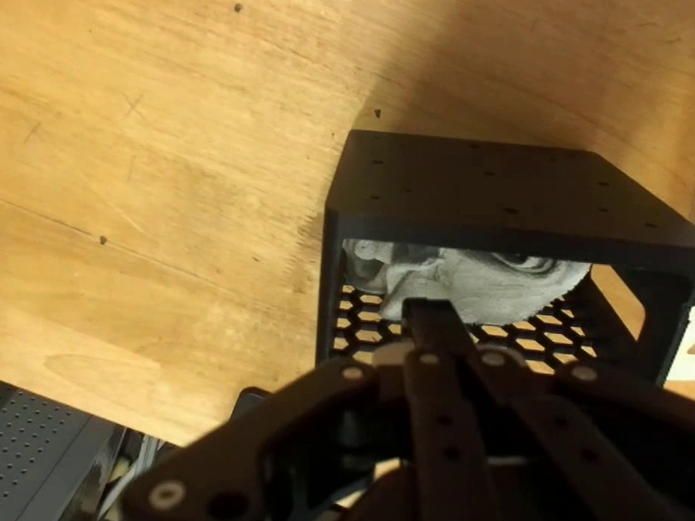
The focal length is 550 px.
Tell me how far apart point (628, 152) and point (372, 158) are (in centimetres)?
15.1

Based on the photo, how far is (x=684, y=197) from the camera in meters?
0.316

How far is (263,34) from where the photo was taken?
0.295 metres

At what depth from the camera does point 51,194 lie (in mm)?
343

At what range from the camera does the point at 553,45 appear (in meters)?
0.288

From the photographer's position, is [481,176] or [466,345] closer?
[466,345]

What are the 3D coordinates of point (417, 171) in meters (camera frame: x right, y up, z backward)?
(0.031, 0.039, -0.243)

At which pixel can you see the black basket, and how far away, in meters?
(508, 201), 0.212 meters

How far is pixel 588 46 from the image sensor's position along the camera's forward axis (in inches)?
11.31

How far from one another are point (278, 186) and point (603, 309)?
187mm

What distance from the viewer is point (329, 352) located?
220mm

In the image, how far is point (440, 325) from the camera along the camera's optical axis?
149 mm

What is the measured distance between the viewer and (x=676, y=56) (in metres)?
0.286

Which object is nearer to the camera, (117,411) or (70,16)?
(70,16)

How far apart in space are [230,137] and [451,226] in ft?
0.592

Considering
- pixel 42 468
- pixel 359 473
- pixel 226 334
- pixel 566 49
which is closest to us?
pixel 359 473

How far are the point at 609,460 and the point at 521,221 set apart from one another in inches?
4.49

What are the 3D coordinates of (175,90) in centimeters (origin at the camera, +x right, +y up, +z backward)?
(-9.8, 9.7, -31.0)
